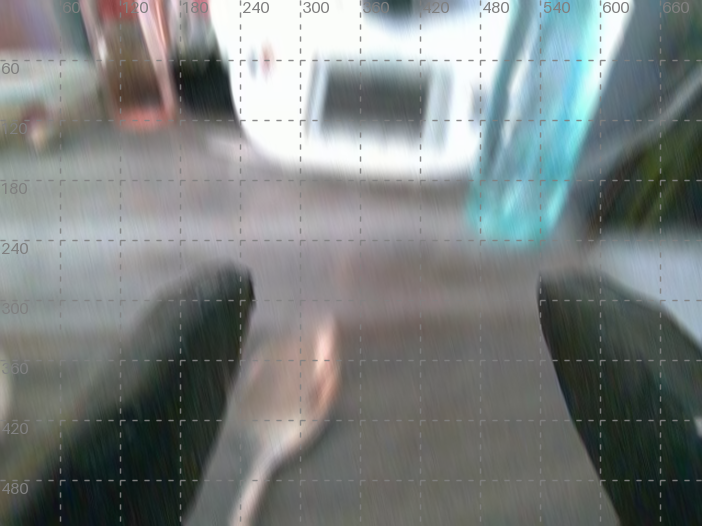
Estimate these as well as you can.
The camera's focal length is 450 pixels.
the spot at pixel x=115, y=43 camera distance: 45.8 cm.
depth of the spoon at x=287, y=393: 19.8 cm.
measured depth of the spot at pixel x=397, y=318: 24.7 cm.
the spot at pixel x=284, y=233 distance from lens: 31.2 cm.
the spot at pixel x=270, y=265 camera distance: 27.9 cm.
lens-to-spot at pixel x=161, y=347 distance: 6.6 cm.
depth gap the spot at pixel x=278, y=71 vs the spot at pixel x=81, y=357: 17.1 cm.
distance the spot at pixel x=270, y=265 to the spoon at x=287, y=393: 10.1 cm.
